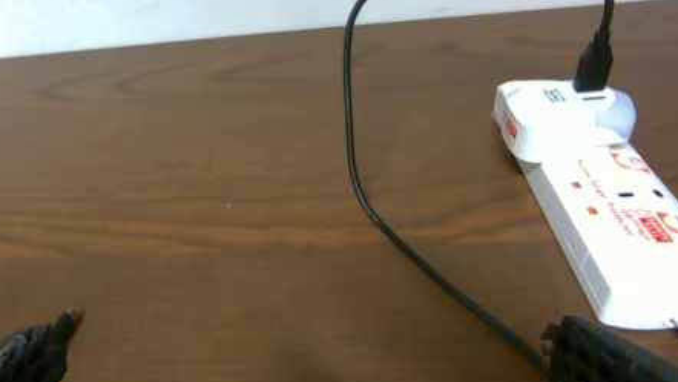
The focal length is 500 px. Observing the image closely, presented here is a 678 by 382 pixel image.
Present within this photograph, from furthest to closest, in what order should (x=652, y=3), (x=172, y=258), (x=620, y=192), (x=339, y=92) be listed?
(x=652, y=3) → (x=339, y=92) → (x=172, y=258) → (x=620, y=192)

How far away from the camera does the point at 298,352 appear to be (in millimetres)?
249

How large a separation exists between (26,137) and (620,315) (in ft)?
1.559

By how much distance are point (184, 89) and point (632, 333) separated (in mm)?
408

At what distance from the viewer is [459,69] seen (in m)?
0.467

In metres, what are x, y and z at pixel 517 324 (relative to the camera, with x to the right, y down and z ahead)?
(0.087, 0.066, 0.255)

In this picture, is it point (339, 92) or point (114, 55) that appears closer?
point (339, 92)

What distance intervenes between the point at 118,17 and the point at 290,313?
0.456 meters

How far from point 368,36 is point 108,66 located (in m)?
0.296

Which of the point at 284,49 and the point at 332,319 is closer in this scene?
the point at 332,319

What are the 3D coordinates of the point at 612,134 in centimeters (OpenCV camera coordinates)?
(15.7, -3.3, 30.2)

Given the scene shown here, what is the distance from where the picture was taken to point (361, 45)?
1.720ft

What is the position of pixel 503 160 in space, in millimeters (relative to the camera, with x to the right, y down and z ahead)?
(113, -21, 358)

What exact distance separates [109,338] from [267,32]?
0.413 metres

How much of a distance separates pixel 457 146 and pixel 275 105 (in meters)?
0.166

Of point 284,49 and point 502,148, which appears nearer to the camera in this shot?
point 502,148

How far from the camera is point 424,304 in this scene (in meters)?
0.267

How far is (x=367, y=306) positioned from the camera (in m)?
0.268

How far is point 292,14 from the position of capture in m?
0.564

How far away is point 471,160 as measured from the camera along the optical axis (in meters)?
0.360

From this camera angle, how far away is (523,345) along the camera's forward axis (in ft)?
0.796

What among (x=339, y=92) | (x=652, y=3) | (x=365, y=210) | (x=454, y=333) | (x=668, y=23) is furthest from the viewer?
(x=652, y=3)

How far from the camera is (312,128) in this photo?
1.342 feet
